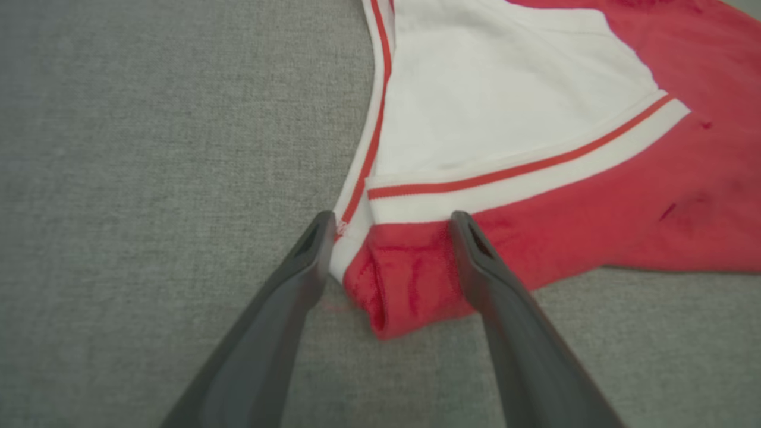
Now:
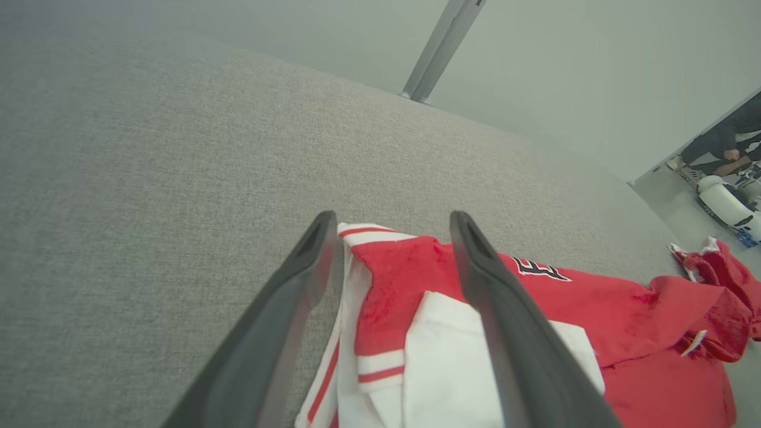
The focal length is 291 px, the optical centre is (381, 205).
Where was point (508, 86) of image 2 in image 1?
out of view
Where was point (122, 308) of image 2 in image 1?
[160, 103]
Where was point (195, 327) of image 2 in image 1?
[238, 122]
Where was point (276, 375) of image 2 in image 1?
on the gripper
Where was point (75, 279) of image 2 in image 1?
[112, 78]
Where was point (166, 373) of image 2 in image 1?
[207, 165]
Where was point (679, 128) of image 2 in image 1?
out of view
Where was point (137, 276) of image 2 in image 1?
[174, 73]
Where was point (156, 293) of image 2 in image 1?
[195, 90]
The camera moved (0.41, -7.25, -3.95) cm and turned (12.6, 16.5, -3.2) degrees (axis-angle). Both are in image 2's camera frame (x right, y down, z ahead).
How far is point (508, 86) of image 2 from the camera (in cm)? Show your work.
Match in image 1: out of view, so can't triangulate
Depth ≈ 75.1 cm
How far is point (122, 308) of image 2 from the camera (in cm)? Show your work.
Match in image 1: (160, 103)
Lens distortion: too large to triangulate
Depth ≈ 13.0 cm
